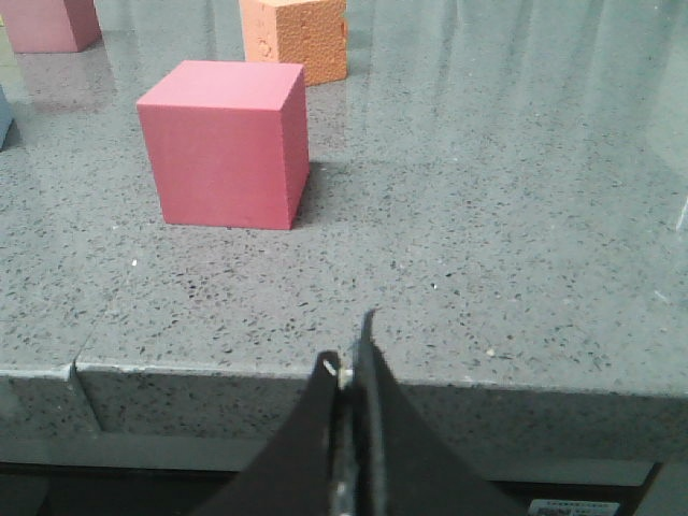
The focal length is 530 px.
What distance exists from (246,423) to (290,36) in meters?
0.291

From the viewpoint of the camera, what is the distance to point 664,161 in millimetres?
304

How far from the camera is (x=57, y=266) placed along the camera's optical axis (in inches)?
9.09

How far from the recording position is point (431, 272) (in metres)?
0.224

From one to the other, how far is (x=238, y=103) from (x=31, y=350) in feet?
0.401

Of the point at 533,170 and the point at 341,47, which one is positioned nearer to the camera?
the point at 533,170

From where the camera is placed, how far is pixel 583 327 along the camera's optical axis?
196 mm

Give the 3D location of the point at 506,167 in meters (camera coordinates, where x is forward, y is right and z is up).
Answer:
(0.301, 0.094, 0.044)

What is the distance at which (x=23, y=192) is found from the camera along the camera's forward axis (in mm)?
283

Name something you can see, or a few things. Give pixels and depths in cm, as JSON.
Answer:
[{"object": "pink cube", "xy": [228, 143], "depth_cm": 22.8}]

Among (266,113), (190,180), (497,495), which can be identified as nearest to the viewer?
(497,495)

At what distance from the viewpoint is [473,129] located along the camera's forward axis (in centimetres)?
34.5

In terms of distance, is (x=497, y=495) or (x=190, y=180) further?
(x=190, y=180)

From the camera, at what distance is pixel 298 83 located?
251 mm

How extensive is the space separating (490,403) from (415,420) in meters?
0.107

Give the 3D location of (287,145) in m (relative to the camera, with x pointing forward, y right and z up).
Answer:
(0.234, -0.023, 0.044)

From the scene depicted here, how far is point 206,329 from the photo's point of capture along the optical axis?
0.198m

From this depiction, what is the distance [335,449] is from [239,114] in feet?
0.563
